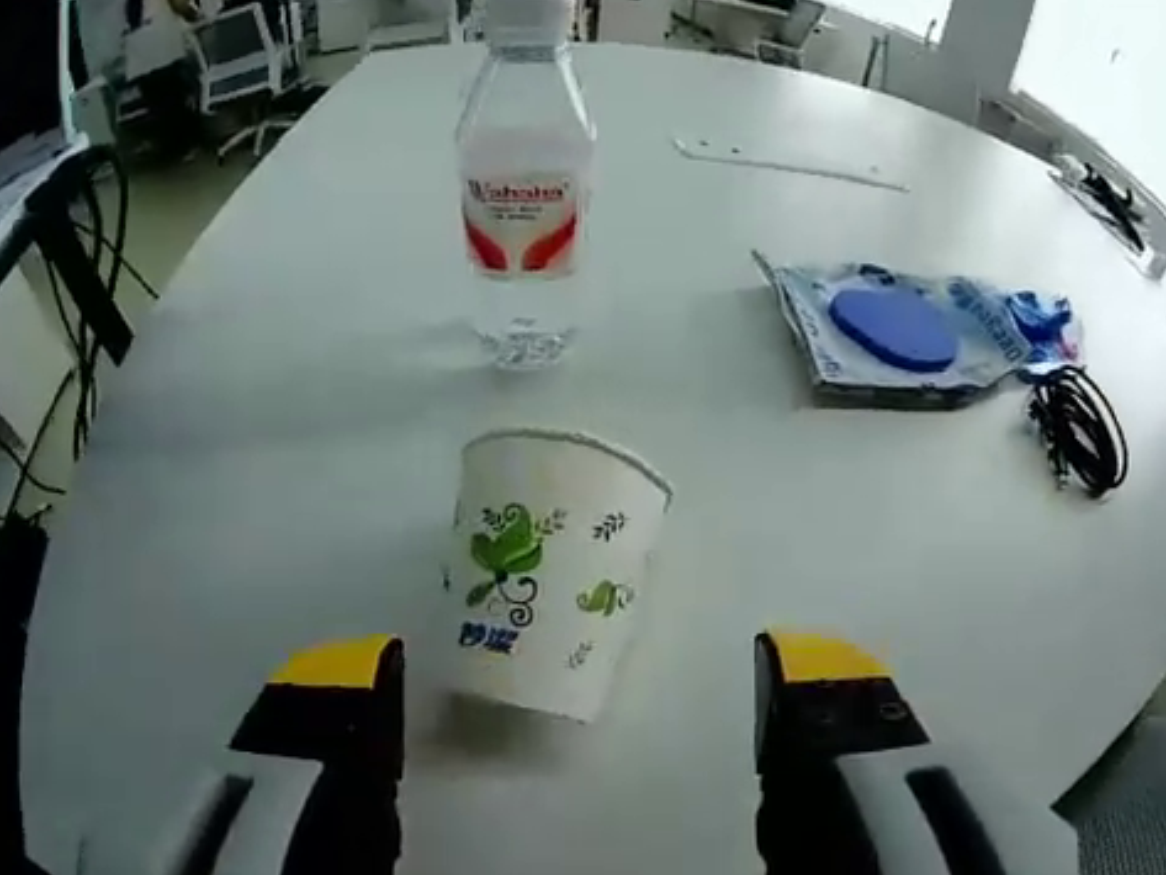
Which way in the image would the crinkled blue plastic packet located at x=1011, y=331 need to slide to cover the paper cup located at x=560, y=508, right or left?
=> left
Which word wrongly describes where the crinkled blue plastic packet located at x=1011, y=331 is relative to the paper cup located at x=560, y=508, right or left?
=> left
